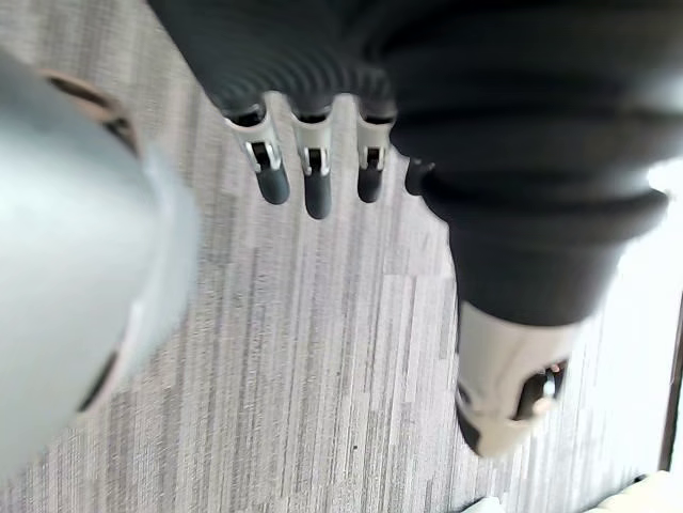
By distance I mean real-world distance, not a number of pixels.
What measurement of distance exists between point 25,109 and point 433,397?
917 millimetres

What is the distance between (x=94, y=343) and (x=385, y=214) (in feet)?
2.214

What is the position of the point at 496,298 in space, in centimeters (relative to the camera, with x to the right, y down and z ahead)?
(3.2, 0.7, 7.2)

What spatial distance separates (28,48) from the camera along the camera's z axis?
42.0cm

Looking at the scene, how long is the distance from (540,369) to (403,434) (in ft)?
2.761

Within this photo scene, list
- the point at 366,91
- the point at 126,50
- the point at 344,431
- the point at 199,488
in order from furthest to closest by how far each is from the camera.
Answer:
the point at 344,431 > the point at 199,488 > the point at 126,50 > the point at 366,91

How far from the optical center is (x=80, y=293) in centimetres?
9.0

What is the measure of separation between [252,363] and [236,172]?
1.151 ft

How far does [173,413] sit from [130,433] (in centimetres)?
6.3

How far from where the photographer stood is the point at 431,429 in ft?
2.819

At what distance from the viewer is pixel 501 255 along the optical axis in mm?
63

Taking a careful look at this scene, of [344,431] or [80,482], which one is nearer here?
[80,482]

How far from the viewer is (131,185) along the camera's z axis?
10.2cm

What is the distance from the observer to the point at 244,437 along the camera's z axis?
61.9cm

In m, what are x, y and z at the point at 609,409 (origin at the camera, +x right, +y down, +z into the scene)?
(1.077, 0.598, 1.352)

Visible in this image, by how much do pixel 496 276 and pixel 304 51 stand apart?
0.061 metres

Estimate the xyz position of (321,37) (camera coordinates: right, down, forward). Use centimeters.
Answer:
(-0.5, -4.2, 6.1)

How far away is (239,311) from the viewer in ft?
1.950

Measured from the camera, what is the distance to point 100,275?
9.4 centimetres

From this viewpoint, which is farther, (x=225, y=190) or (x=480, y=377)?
(x=225, y=190)

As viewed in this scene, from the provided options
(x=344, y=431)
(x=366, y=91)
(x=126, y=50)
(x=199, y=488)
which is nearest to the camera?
(x=366, y=91)

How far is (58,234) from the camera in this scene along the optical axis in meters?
0.081

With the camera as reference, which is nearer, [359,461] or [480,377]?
[480,377]
